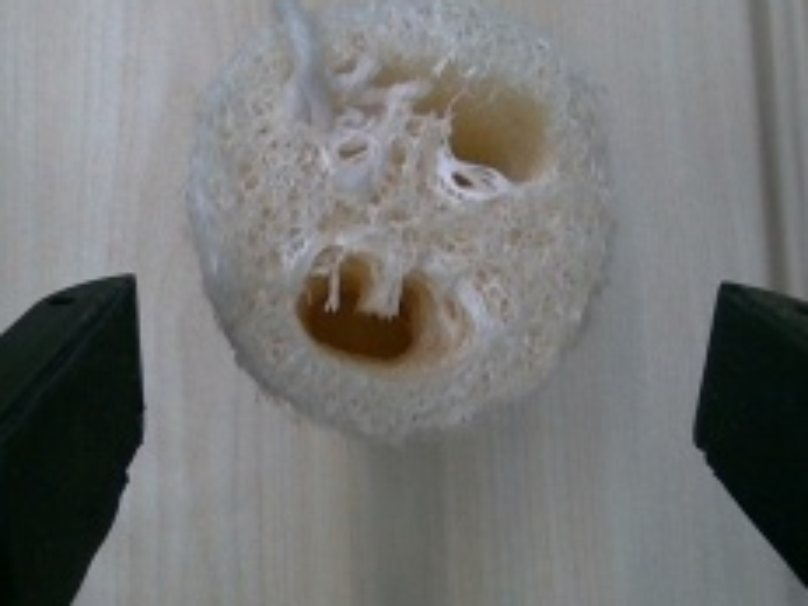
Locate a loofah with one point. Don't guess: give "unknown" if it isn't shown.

(400, 218)

